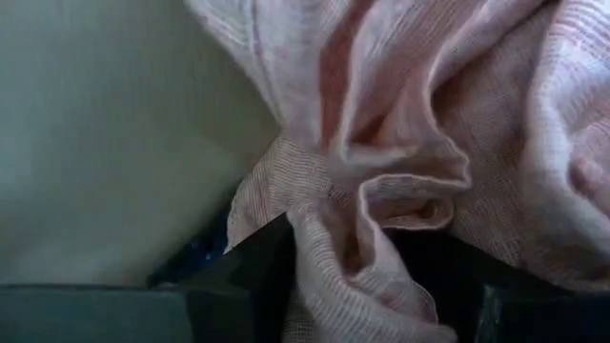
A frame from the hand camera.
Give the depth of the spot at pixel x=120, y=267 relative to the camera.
Approx. 15.9 cm
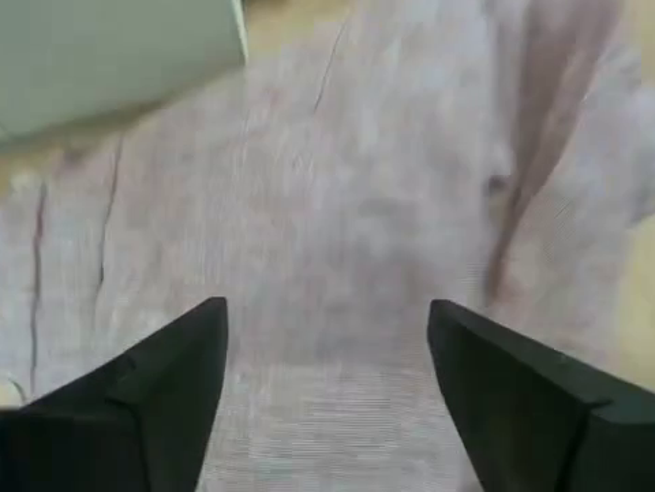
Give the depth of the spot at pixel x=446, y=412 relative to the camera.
Approx. 21.2 cm
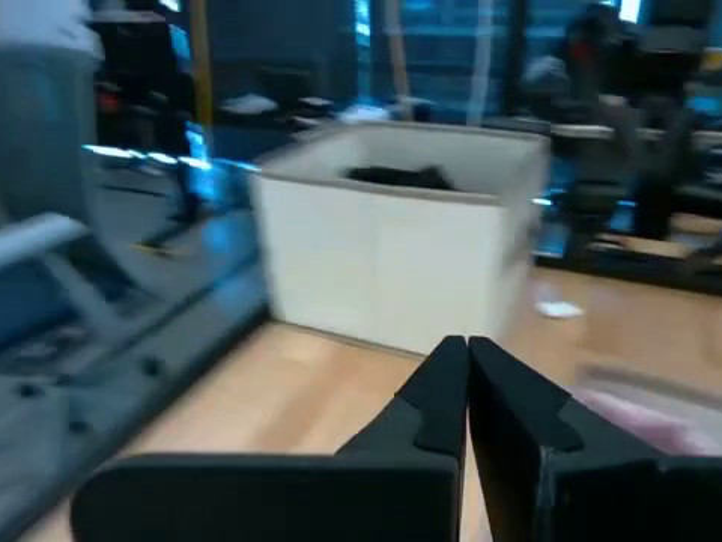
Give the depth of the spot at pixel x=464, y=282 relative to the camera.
Approx. 49.8 cm
